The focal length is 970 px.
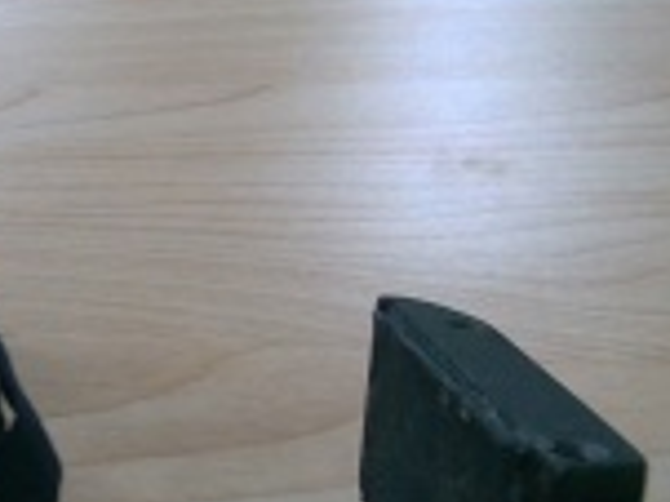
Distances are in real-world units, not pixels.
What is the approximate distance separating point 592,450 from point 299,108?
7.62 inches

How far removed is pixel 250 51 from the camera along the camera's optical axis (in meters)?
0.284

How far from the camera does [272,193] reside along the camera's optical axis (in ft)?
0.776

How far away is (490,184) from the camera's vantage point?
24.0cm

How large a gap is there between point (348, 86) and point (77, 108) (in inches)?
2.89

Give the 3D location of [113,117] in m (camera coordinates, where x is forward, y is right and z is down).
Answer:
(0.260, -0.060, -0.037)

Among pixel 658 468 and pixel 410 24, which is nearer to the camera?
pixel 658 468

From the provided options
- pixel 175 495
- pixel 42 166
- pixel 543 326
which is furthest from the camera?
pixel 42 166

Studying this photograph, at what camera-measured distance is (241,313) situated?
0.206 meters

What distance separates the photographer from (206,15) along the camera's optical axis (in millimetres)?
301

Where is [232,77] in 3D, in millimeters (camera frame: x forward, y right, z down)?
(274, -29, -48)

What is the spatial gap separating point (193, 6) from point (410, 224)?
0.391ft

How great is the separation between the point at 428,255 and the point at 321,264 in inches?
0.90

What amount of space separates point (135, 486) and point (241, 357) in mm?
37

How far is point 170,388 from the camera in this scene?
0.624ft

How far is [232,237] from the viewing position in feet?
0.737

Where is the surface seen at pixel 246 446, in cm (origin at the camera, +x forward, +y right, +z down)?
(18.1, -1.7, 3.6)

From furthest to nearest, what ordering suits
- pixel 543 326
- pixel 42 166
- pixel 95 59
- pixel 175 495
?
pixel 95 59 → pixel 42 166 → pixel 543 326 → pixel 175 495

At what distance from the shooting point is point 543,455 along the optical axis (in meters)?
0.077

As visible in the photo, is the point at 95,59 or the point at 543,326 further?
the point at 95,59

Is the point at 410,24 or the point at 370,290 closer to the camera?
the point at 370,290

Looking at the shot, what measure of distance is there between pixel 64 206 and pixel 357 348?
83 mm

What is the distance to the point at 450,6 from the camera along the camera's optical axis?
0.301m
